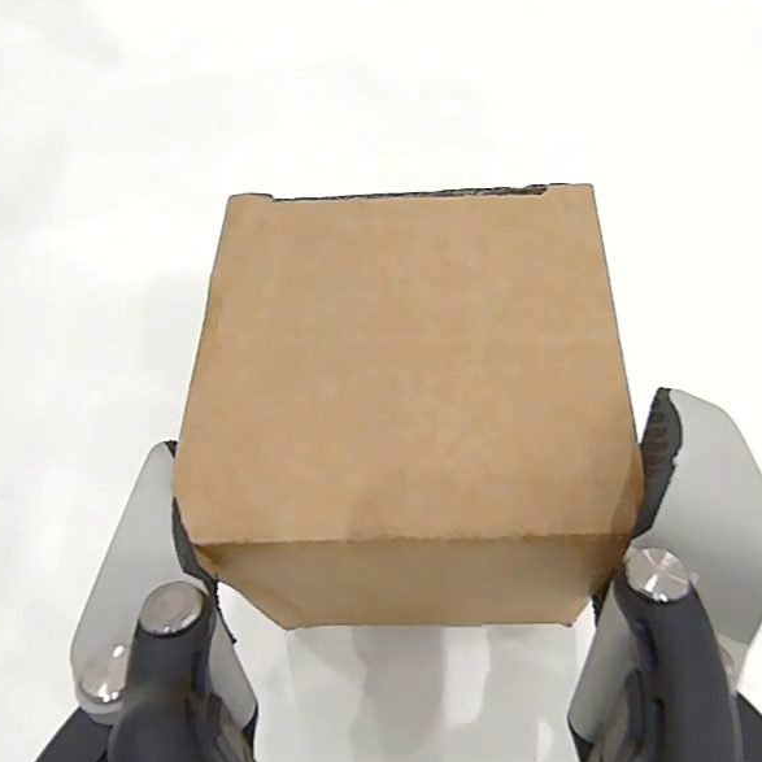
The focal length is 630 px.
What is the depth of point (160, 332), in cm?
22.2
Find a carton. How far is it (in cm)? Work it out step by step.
Location: (404, 388)
Edges: (183, 416), (630, 402)
Size in the image = √((630 − 183)² + (416 − 402)²) = 447 px
Physical size ≈ 7.8 cm
Distance = focal length × physical size / size in the image = 630 × 7.8 / 447 = 11.0 cm
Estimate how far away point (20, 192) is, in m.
0.244
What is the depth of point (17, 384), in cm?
21.1
